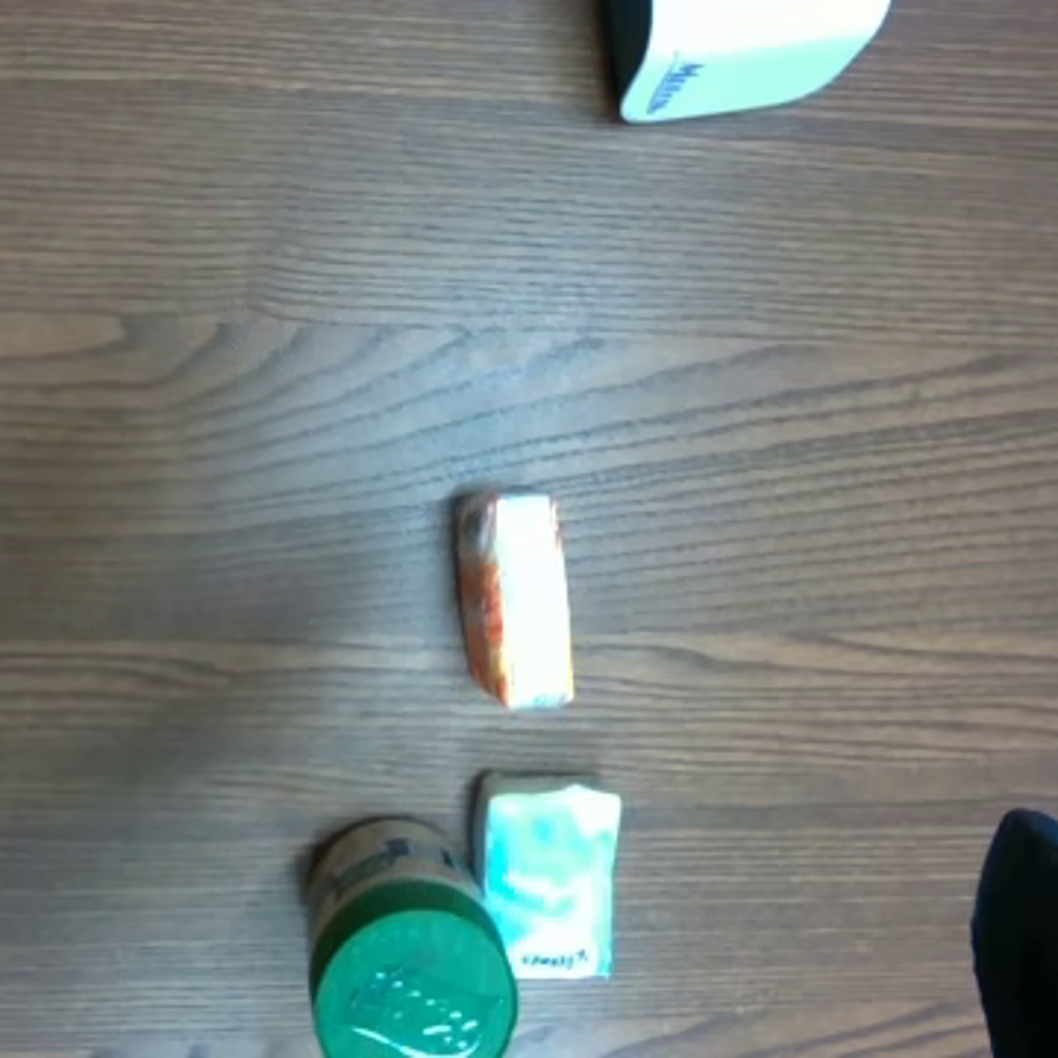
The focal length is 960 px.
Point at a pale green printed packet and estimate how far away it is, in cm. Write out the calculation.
Pixel: (542, 818)
Edge pixels: (546, 780), (546, 977)
Span in pixels = 977 - 780 = 197 px
Actual span ≈ 7.5 cm
Distance = focal length · actual span / span in pixels = 960 · 7.5 / 197 = 36.5 cm
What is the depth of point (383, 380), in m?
0.372
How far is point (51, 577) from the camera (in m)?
0.360
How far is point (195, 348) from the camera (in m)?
0.363
